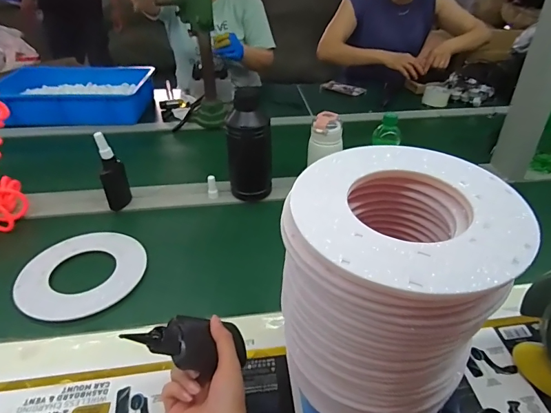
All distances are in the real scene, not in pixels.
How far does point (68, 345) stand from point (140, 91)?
0.804 m

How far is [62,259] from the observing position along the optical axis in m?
0.689

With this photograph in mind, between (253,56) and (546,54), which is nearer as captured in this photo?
(546,54)

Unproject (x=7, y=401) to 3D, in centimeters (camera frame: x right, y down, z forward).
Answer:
(-32.4, 23.6, 49.7)

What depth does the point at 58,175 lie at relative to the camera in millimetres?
1066

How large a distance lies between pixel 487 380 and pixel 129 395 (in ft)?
1.504

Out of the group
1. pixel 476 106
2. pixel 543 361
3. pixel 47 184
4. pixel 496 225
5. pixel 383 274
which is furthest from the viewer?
pixel 476 106

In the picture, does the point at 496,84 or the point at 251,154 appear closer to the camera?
the point at 251,154

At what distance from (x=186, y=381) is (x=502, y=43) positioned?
1.601 metres

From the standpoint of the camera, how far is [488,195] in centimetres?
33.5

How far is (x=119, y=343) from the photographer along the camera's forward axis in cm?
58.8

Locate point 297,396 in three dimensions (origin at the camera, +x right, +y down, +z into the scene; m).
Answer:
(0.028, 0.235, 0.487)

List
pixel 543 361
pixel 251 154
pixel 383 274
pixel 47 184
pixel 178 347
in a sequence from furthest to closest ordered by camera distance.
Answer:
pixel 47 184 → pixel 251 154 → pixel 543 361 → pixel 178 347 → pixel 383 274

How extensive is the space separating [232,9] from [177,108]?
0.477 m

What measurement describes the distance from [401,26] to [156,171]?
1.110 metres

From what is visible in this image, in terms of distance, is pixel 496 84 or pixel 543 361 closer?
pixel 543 361

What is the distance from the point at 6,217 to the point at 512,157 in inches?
42.77

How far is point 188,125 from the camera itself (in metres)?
1.144

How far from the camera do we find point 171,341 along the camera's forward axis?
1.282ft

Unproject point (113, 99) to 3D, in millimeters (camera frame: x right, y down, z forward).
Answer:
(-448, -297, 1123)

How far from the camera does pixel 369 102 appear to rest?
1352 millimetres

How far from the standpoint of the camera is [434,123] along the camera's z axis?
126.7 cm

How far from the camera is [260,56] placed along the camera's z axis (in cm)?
140.9
